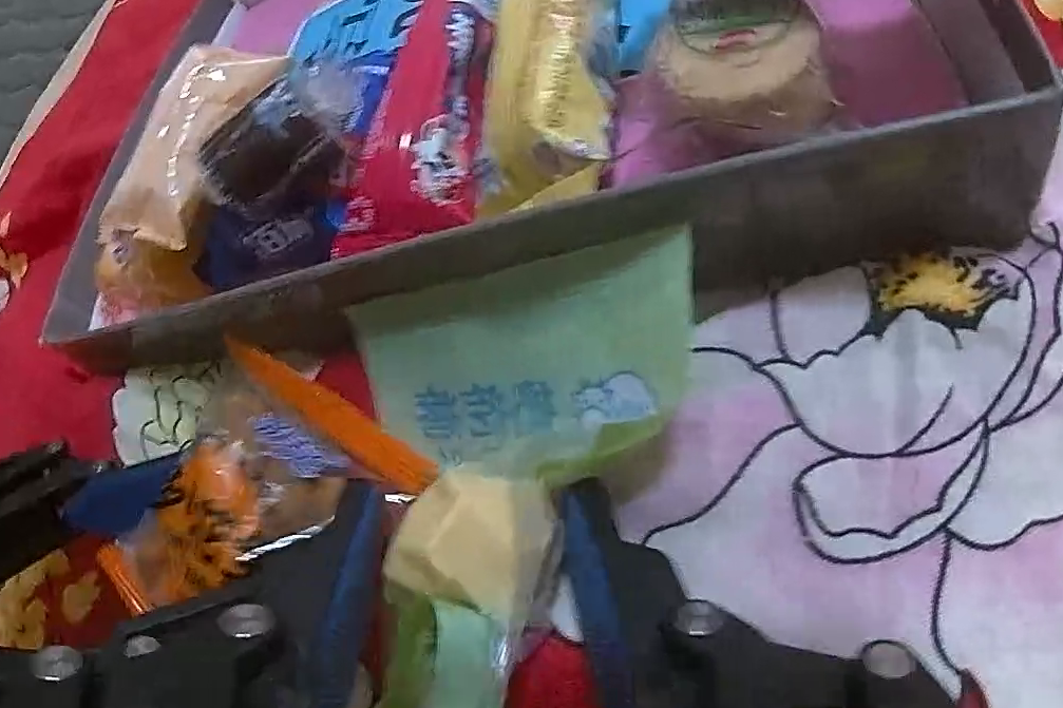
Question: Can you tell how far the pale green packet located at 555,364 is from the camera (millimetres)?
Answer: ~114 millimeters.

Question: how wide the pale green packet located at 555,364 is (millimetres)?
Answer: ~39 millimeters.

